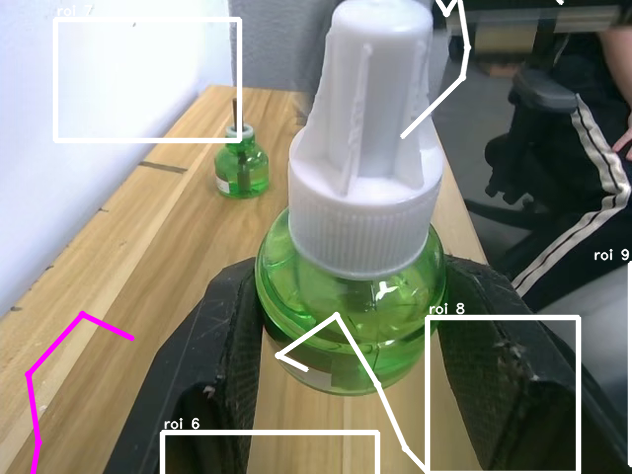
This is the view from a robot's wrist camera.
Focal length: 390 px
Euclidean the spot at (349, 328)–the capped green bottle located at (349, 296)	0.006 metres.
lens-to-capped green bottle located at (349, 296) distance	0.071 metres.
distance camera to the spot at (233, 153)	0.298 metres.
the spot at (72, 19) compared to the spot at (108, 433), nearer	The spot at (108, 433).
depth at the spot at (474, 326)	0.072 metres.
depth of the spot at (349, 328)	0.073 metres.
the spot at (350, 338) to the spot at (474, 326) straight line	0.023 metres.
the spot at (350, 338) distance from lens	0.073 metres.
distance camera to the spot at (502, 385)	0.063 metres.
